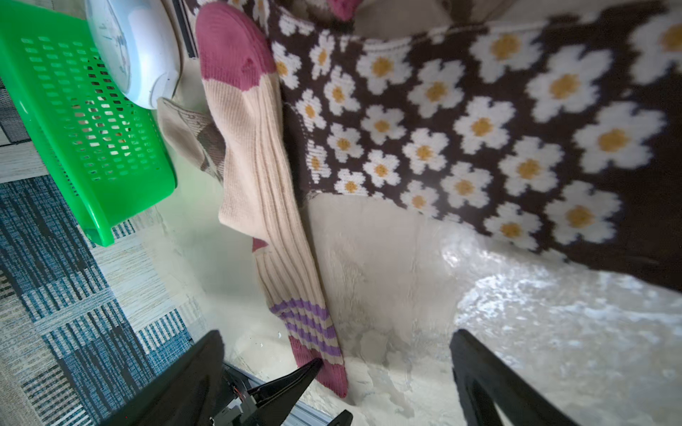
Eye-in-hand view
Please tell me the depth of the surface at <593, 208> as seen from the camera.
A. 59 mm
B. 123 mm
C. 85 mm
C
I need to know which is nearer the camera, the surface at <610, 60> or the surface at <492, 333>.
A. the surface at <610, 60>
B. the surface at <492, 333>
A
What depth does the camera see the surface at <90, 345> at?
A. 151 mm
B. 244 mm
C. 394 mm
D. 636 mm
D
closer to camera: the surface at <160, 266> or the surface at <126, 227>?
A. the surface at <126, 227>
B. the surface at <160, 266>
B
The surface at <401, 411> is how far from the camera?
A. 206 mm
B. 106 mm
A
